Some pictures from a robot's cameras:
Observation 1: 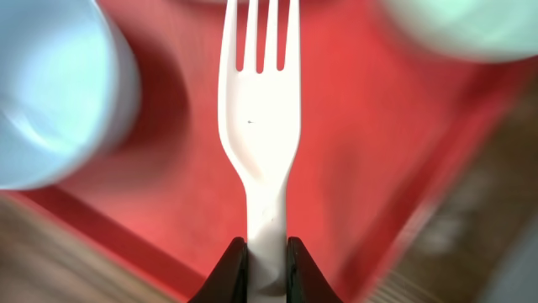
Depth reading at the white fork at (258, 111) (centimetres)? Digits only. 9.0
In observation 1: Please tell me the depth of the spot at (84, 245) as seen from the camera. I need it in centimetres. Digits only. 18.7
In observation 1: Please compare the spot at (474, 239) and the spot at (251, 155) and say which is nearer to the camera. spot at (251, 155)
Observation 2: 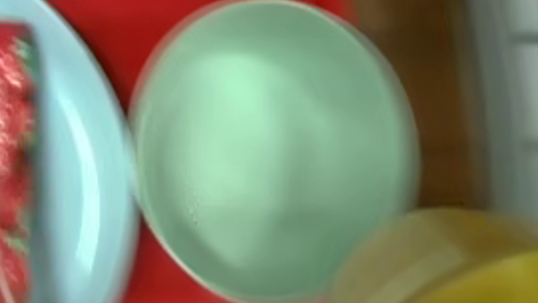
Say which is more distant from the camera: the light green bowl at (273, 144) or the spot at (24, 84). light green bowl at (273, 144)
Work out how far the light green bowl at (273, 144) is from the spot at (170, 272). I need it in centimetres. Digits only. 7.4
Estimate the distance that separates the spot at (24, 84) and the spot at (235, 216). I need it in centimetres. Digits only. 10.0
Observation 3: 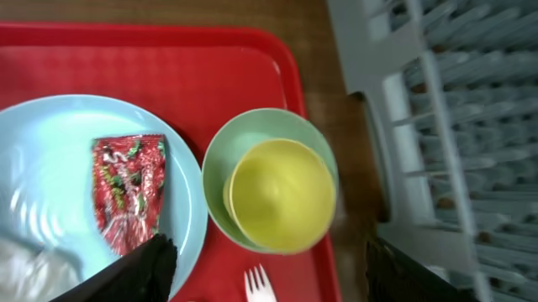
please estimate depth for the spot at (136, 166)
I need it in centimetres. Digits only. 22.6
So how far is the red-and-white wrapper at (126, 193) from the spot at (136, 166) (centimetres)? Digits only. 2.3
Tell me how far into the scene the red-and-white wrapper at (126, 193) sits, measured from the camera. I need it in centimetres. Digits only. 22.0
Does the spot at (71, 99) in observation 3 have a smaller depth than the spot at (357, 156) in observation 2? yep
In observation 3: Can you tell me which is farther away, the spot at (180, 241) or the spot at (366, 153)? spot at (366, 153)
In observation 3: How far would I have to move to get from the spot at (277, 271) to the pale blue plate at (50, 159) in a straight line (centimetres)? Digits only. 21.7
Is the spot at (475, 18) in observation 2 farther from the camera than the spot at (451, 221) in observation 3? yep
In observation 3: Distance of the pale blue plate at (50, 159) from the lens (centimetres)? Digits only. 21.5
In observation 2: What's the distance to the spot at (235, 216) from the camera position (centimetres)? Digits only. 28.7
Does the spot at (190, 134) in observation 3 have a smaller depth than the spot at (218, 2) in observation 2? yep
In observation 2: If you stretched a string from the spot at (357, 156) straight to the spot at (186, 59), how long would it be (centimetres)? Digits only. 8.8
